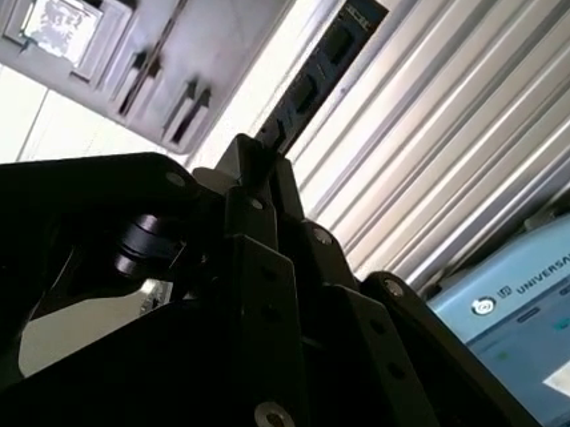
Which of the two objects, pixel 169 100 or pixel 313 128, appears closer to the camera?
pixel 169 100

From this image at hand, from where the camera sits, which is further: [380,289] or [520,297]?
[520,297]

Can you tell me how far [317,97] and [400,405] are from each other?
0.09 m

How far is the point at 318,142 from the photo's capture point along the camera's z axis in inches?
13.97

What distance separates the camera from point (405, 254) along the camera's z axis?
41.2cm

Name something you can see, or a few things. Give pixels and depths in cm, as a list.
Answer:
- ribbed table (497, 47): 33.0 cm
- ram (326, 67): 13.9 cm

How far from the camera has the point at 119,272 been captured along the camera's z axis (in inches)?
3.99

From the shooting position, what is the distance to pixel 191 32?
304 millimetres

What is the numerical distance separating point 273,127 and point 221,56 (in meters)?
0.18

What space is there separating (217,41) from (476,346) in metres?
0.30

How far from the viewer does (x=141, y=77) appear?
0.30m

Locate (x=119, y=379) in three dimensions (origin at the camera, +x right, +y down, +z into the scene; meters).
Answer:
(-0.022, 0.022, 0.068)

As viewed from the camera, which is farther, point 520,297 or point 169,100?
point 520,297

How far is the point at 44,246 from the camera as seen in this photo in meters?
0.08

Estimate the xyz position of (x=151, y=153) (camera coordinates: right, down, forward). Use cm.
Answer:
(-2.9, -1.3, 11.2)

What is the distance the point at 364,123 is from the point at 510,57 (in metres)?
0.10

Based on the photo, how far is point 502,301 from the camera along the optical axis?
1.295 ft

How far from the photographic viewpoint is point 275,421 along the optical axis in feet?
0.21
